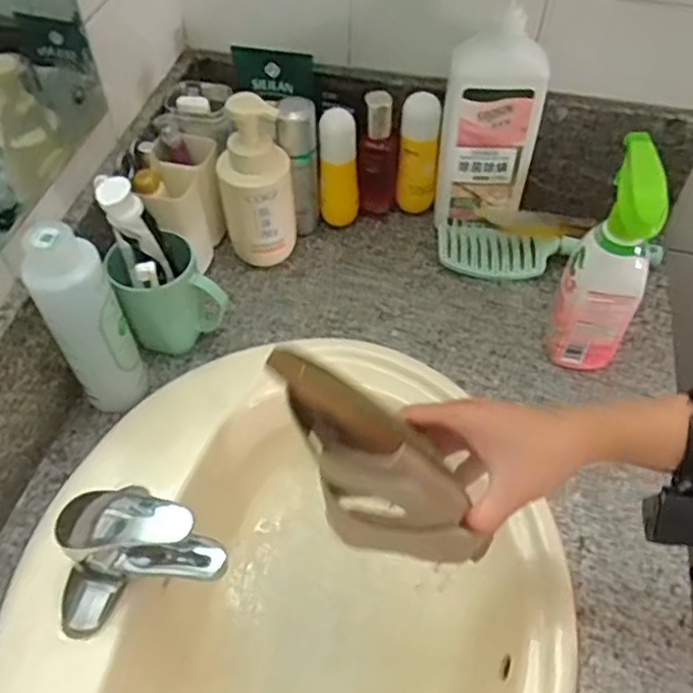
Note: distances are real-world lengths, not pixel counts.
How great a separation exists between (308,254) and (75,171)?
0.908ft

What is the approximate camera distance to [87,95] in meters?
0.613

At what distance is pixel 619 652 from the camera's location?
1.770 ft

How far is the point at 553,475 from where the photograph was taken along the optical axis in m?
0.430

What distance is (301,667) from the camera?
24.56 inches

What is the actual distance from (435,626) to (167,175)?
522 mm

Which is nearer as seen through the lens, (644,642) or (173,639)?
(644,642)

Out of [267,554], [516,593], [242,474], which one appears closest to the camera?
[516,593]

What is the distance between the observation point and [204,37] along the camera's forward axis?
2.576 ft

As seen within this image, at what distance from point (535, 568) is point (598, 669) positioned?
0.299 feet

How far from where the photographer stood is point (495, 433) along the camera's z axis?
445 mm

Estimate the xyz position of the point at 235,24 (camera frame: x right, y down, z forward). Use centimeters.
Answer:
(-12.5, -36.2, 76.7)

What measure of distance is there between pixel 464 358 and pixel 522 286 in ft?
0.400

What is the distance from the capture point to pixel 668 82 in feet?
2.549

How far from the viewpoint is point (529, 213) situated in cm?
80.2

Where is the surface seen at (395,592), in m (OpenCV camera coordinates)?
(0.047, 0.236, 0.651)

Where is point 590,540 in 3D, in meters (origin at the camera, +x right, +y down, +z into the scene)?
(0.213, 0.170, 0.595)

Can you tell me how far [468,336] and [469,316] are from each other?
0.086 feet

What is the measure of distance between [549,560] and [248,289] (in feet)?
1.391

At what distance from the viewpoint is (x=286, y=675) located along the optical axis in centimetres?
61.9

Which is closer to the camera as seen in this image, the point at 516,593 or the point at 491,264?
the point at 516,593

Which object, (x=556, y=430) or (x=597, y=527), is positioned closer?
(x=556, y=430)

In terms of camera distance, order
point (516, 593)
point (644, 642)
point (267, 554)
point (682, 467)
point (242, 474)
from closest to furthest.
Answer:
point (682, 467) < point (644, 642) < point (516, 593) < point (267, 554) < point (242, 474)
